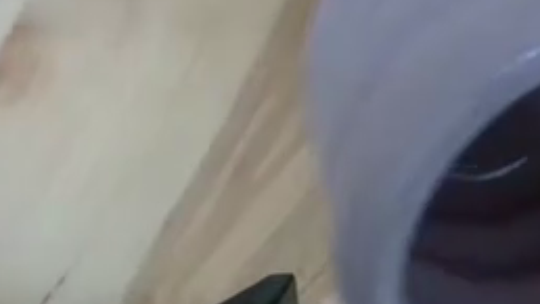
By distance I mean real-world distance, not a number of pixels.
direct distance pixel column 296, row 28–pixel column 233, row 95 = 2.4 cm.
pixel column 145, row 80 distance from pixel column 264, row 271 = 6.3 cm.
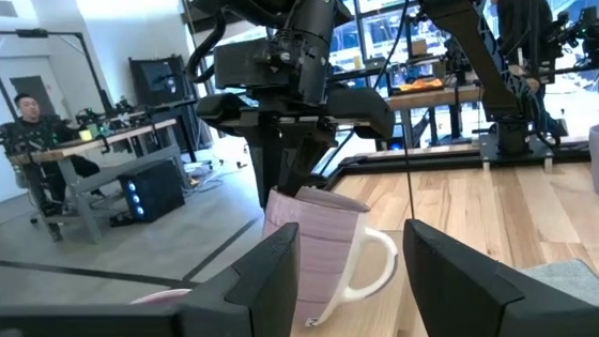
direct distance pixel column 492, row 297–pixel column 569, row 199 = 52.7 cm.
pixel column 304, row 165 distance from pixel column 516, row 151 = 47.5 cm.
